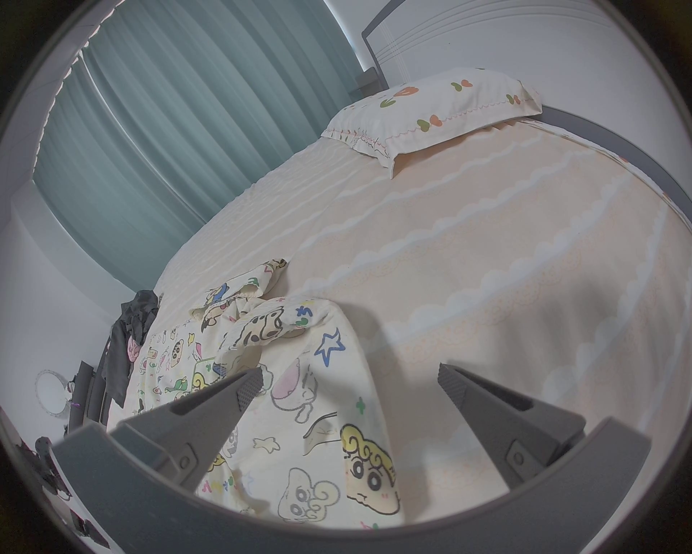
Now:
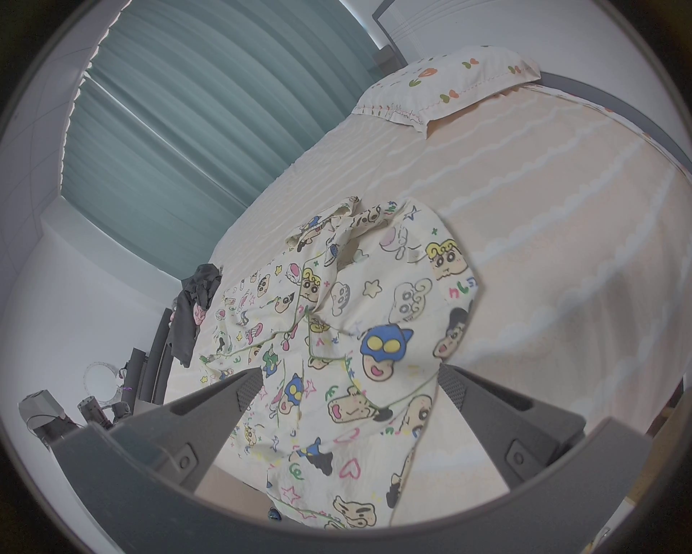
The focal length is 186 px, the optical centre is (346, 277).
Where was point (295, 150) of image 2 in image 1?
[261, 168]
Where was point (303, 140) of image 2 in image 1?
[270, 159]
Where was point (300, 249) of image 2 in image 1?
[203, 329]
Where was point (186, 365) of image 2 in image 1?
[120, 405]
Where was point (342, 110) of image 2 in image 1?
[316, 130]
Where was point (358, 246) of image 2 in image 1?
[260, 358]
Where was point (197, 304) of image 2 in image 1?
[131, 338]
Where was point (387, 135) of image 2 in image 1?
[347, 168]
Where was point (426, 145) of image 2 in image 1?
[390, 188]
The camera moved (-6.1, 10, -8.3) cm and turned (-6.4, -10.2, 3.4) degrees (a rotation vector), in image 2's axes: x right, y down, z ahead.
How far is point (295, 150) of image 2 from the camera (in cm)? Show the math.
In image 1: (261, 168)
Lens distortion: too large to triangulate
Estimated depth ≈ 127.2 cm
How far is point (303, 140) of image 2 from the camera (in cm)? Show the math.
In image 1: (270, 159)
Lens distortion: too large to triangulate
Estimated depth ≈ 122.5 cm
